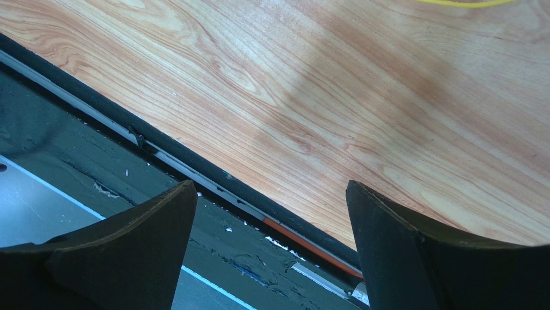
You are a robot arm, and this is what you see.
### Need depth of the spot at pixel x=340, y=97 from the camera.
about 15.2 cm

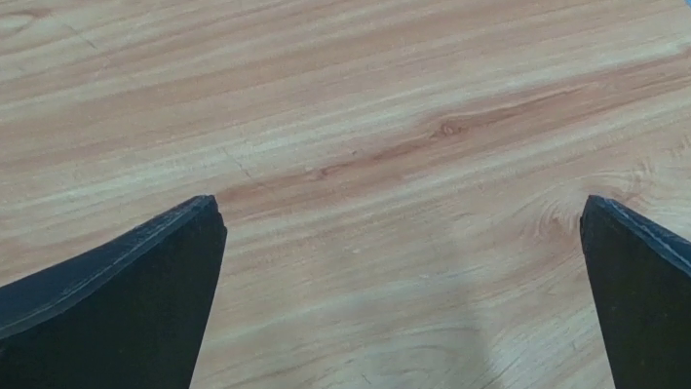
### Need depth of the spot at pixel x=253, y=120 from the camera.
about 25.3 cm

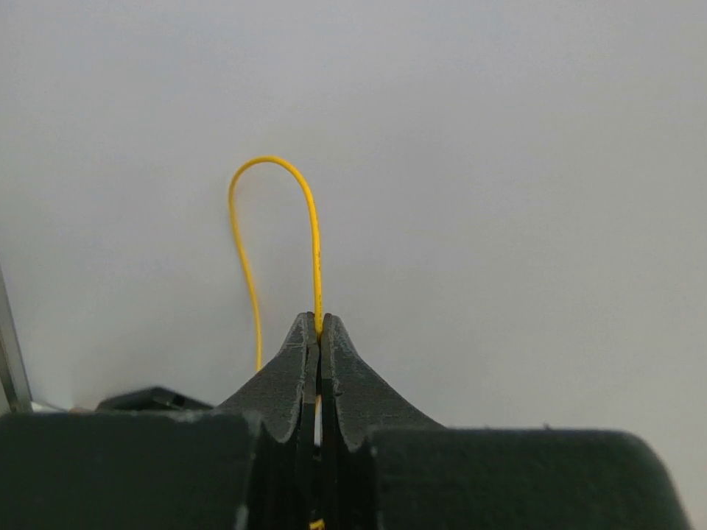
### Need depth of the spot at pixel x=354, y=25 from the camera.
about 13.7 cm

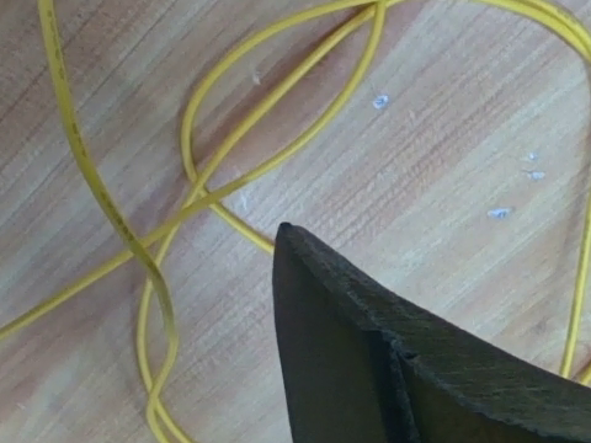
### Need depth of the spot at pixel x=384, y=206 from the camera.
about 18.3 cm

